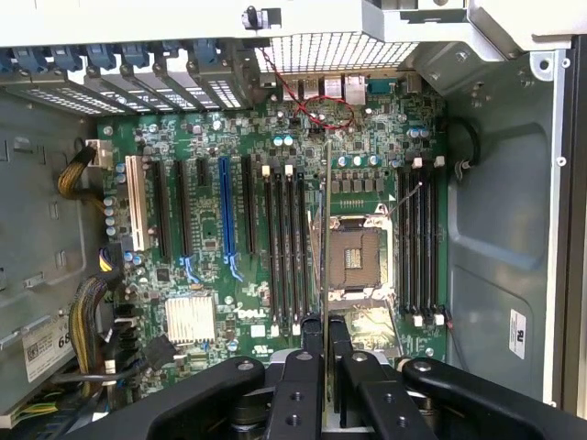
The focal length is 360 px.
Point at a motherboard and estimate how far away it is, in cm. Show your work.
Position in the image: (215, 194)
Opposite edges: (121, 253), (446, 215)
Size in pixels = sqrt((446 - 121)^2 + (253 - 215)^2) = 327 px
Real size ≈ 31.0 cm
Depth = focal length * real size / size in pixels = 360 * 31.0 / 327 = 34.1 cm
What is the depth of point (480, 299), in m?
0.29
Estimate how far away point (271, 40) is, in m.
0.23
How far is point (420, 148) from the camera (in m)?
0.34
